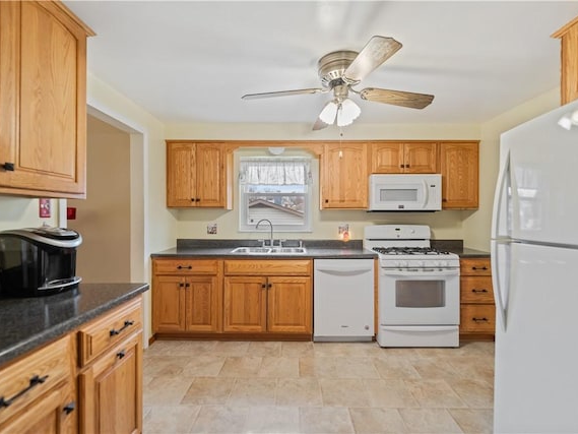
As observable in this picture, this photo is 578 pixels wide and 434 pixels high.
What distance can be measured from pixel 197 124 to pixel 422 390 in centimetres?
329

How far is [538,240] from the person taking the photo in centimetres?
116

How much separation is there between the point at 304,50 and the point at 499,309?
1737 millimetres

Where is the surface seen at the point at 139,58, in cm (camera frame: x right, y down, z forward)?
(-97, -103, 201)

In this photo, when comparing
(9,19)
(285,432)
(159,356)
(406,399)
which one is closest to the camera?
(9,19)

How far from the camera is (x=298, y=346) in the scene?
9.98 feet

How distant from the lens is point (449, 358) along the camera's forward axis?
9.18 feet

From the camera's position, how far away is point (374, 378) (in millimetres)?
2431

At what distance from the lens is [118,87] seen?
2484 millimetres

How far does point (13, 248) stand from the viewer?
140cm

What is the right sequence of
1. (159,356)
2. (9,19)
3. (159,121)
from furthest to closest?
(159,121) > (159,356) > (9,19)

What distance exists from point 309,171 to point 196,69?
1877 millimetres

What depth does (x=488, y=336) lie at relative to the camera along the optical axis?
124 inches

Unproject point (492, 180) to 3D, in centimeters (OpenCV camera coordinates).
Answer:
(212, -38, 323)

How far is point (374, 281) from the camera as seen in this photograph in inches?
122

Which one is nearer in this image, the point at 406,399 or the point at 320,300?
the point at 406,399

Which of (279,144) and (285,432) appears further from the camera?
(279,144)

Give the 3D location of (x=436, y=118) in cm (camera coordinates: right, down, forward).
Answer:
(155, -104, 327)

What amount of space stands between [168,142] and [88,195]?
42.9 inches

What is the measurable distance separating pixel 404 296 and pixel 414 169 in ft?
4.58

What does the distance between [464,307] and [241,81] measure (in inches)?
116

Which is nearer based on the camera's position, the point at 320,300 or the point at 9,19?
the point at 9,19

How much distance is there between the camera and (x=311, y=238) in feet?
12.2
